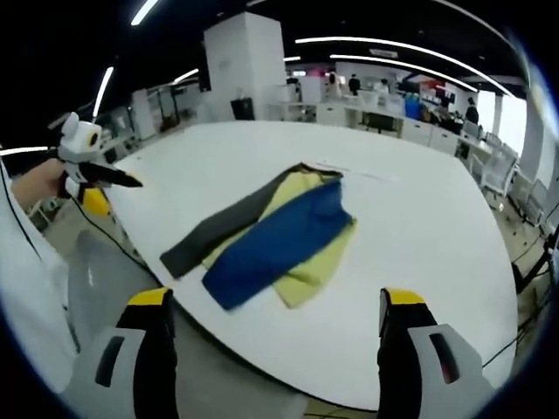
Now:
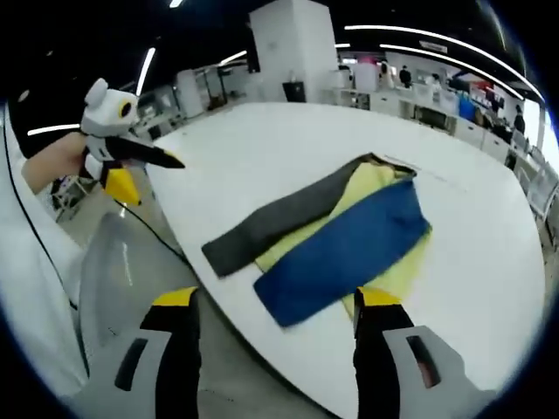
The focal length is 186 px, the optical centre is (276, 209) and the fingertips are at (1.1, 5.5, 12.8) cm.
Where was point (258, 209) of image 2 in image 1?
[204, 220]
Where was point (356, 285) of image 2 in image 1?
[283, 272]
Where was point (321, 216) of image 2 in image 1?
[253, 221]
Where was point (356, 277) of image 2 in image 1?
[281, 266]
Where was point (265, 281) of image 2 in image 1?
[210, 276]
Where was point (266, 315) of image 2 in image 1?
[213, 302]
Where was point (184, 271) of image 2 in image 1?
[146, 277]
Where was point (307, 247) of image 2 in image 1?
[238, 246]
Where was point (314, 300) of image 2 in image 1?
[249, 287]
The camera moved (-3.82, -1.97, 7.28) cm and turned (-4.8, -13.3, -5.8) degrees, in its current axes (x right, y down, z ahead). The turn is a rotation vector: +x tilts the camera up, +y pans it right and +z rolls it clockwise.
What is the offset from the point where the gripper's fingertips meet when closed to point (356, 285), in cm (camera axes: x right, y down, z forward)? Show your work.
Same point in image 1: (283, 272)
Lens distortion: too large to triangulate
Depth ~ 21.3 cm
Right of the camera ~ 10.6 cm
Down from the camera ~ 9.9 cm
From the fingertips = (right, down, depth) - fingertips = (10.6, 9.9, 21.3) - (1.1, 5.5, 12.8) = (9.5, 4.4, 8.5) cm
Between the fingers? no
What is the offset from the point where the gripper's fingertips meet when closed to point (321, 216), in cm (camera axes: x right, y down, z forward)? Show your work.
Same point in image 1: (253, 221)
Lens distortion: too large to triangulate
Depth ~ 32.8 cm
Right of the camera ~ 8.2 cm
Down from the camera ~ 1.1 cm
From the fingertips = (right, down, depth) - fingertips = (8.2, 1.1, 32.8) - (1.1, 5.5, 12.8) = (7.1, -4.4, 20.0) cm
Between the fingers? no
